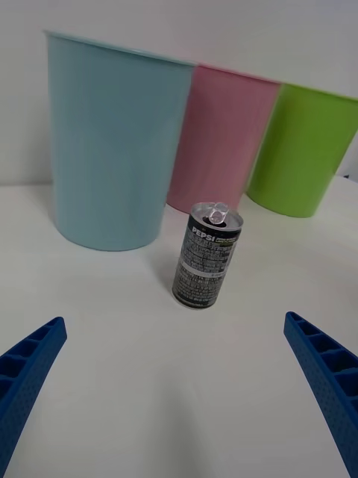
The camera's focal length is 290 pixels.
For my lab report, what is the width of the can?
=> 5.0cm
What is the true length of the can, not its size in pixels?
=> 11.5cm
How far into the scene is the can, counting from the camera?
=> 28.0cm
